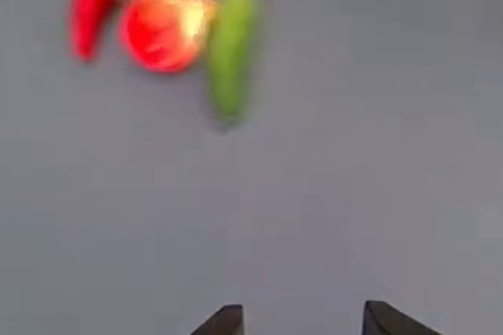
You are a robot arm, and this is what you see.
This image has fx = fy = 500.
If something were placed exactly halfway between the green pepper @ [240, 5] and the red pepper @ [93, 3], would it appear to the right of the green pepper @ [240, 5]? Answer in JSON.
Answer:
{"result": "no"}
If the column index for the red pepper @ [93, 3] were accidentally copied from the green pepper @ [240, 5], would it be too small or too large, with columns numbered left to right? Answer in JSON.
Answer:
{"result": "too large"}
